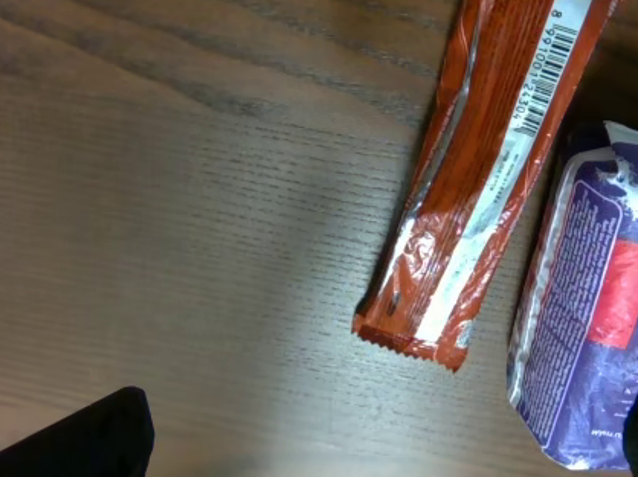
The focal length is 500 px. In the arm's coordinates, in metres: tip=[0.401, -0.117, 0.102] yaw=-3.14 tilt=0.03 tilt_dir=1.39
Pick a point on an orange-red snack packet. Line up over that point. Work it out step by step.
Orange-red snack packet: pixel (538, 9)
Where the gripper would land: (387, 190)
Error right in the image ≈ 0.041 m
Error up in the image ≈ 0.067 m
Image right, in the arm's axes = (cos(yaw), sin(yaw)) = (cos(-3.14), sin(-3.14)) = (-1.000, -0.002)
Image up, in the arm's axes = (-sin(yaw), cos(yaw)) = (0.002, -1.000)
Move = error right * image right + error up * image up = 0.041 * (-1.000, -0.002) + 0.067 * (0.002, -1.000) = (-0.041, -0.067) m
Goal = tip + move = (0.401, -0.117) + (-0.041, -0.067) = (0.360, -0.184) m
Distance to move = sqrt((-0.041)^2 + (-0.067)^2) = 0.079 m
Lined up to begin with (within 0.02 m)? 0.079 >= 0.02, so no
